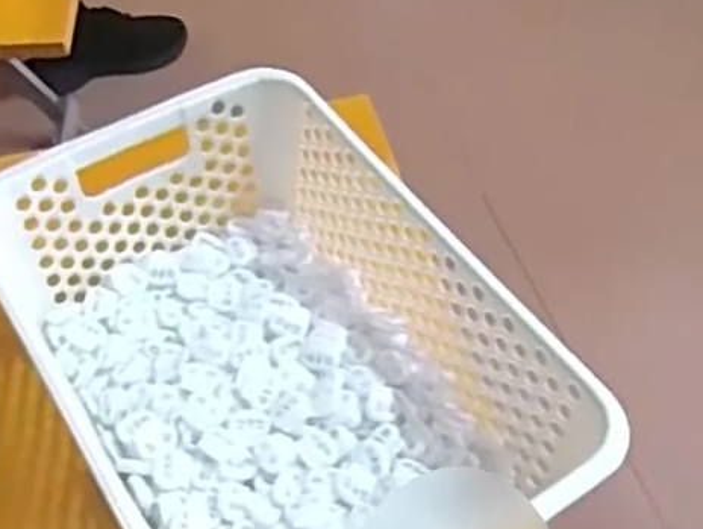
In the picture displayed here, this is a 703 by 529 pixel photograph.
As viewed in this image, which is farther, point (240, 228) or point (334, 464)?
point (240, 228)

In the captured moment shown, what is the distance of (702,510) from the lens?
1366mm

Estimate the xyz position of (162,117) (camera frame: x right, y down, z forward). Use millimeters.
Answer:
(-108, -83, 544)

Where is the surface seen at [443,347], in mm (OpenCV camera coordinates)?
(49, 45, 519)

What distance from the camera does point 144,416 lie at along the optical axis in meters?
0.501

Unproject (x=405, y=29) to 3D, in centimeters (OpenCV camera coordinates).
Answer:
(9.2, -41.4, 173.2)

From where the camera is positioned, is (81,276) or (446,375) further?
(81,276)

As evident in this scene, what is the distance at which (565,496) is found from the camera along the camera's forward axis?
15.28 inches

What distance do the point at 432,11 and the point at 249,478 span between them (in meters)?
1.405

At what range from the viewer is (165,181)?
1.869 ft

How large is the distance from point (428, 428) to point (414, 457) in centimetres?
1.9

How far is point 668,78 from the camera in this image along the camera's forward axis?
5.668 feet

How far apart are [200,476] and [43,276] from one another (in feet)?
0.536

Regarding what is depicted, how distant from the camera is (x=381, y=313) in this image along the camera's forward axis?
54.6 cm

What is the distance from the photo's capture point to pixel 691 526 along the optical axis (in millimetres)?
1367

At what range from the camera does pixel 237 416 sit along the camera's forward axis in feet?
1.631

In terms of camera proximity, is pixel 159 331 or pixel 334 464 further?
pixel 159 331

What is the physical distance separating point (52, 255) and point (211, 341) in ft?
0.352

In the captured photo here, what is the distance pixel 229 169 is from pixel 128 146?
0.070 m

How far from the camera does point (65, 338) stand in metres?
0.552

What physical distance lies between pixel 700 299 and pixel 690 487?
10.76 inches
